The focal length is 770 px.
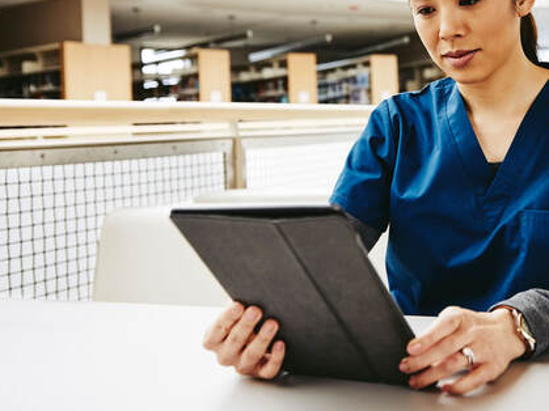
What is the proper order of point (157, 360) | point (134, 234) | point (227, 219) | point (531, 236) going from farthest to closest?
point (134, 234) → point (531, 236) → point (157, 360) → point (227, 219)

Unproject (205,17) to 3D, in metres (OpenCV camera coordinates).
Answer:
(-1.10, -3.00, 12.34)

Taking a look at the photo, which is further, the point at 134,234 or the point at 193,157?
the point at 193,157

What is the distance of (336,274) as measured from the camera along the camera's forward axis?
0.63m

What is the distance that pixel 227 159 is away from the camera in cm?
259

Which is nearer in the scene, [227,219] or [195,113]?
[227,219]

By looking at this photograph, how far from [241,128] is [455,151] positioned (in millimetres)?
1672

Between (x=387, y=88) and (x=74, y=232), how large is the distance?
12.4m

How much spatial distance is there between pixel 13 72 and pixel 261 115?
970 centimetres

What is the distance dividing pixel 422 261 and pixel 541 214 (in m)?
0.19

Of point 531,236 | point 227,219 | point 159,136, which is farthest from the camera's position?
point 159,136

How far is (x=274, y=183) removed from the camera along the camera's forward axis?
9.58 feet

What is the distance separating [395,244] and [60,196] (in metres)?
1.06

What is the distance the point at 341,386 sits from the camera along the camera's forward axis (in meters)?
0.70

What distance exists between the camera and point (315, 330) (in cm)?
68

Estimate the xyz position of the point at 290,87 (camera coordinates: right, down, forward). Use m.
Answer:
(0.27, -1.99, 12.94)

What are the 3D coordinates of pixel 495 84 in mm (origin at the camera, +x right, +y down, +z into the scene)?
(333, -183, 1148)

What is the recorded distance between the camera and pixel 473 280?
1.11 meters

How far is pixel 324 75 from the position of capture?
15.7 meters

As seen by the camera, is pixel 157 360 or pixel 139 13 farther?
pixel 139 13

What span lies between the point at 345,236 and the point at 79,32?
33.8 ft

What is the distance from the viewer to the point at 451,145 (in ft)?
3.67

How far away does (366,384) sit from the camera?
70 cm
